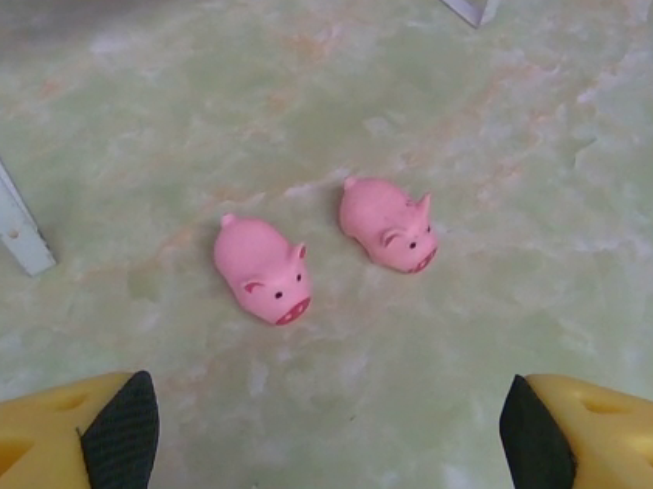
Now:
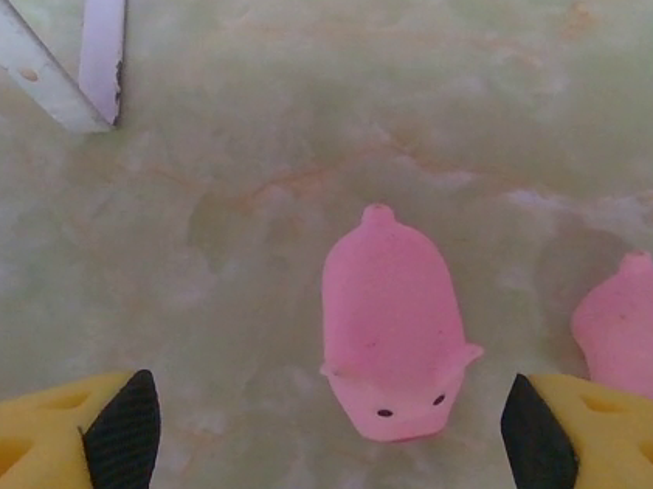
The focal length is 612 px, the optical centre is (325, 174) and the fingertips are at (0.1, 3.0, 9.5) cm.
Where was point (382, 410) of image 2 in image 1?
[276, 294]
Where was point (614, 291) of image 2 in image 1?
[347, 197]
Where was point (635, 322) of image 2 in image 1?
[360, 202]
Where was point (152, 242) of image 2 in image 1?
[113, 308]
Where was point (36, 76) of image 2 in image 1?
[17, 234]
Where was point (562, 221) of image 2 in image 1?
[315, 192]
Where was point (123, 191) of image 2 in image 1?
[79, 292]
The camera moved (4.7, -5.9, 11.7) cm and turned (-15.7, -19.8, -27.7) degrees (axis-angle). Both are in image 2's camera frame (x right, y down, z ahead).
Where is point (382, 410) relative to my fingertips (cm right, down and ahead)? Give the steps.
In image 1: (276, 294)
Lens distortion: small
With the camera's turn undone = (276, 294) rotated by (15.7, 19.8, 27.7) degrees = (473, 145)
Disparity in y = 145 - 410 = -265 px
Pixels from centre = 145 - 174 = -29 px
Depth = (focal length * move down - pixels from centre * move ahead) / disparity = (612 * (-5.9) - (-29) * 11.7) / (-265) = (-3610.8 - (-339.3)) / (-265) = -3271.5 / (-265) = 12.3 cm
Right of the camera = (x - centre x) * depth / focal length = (382 - 325) * 12.3 / 612 = 1.1 cm
Down from the camera = (y - centre y) * depth / focal length = (410 - 174) * 12.3 / 612 = 4.7 cm
Offset = (right, down, depth) - fingertips = (1.1, 4.7, 12.3) - (0.1, 3.0, 9.5) = (1.0, 1.7, 2.8) cm
Between the fingers? no
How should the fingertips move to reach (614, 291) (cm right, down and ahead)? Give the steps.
In image 1: (347, 197)
Lens distortion: small
With the camera's turn undone = (347, 197) rotated by (15.7, 19.8, 27.7) degrees = (594, 90)
Disparity in y = 90 - 291 = -201 px
Pixels from centre = 90 - 174 = -84 px
Depth = (focal length * move down - pixels from centre * move ahead) / disparity = (612 * (-5.9) - (-84) * 11.7) / (-201) = (-3610.8 - (-982.8)) / (-201) = -2628 / (-201) = 13.1 cm
Right of the camera = (x - centre x) * depth / focal length = (614 - 325) * 13.1 / 612 = 6.2 cm
Down from the camera = (y - centre y) * depth / focal length = (291 - 174) * 13.1 / 612 = 2.5 cm
Offset = (right, down, depth) - fingertips = (6.2, 2.5, 13.1) - (0.1, 3.0, 9.5) = (6.1, -0.5, 3.6) cm
Between the fingers? no
